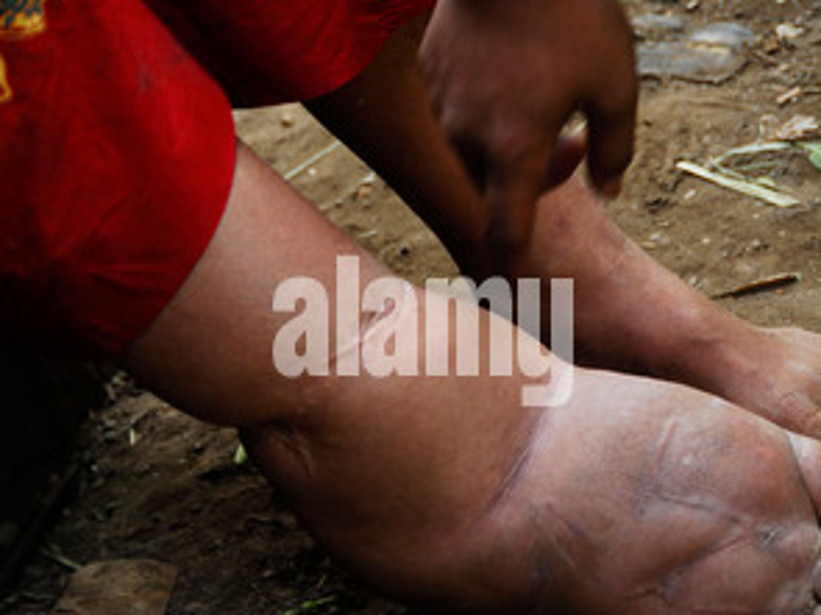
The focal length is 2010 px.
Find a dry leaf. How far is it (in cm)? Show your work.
Location: (118, 596)
Endpoints: (51, 610), (173, 582)
Apparent span = √((173 - 51)² + (610 - 582)²) = 125 px
Actual span ≈ 5.9 cm
Depth = focal length × actual span / apparent span = 2010 × 5.9 / 125 = 94.9 cm
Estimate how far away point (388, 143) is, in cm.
93.6
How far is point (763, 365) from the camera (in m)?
0.94
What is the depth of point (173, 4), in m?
0.84
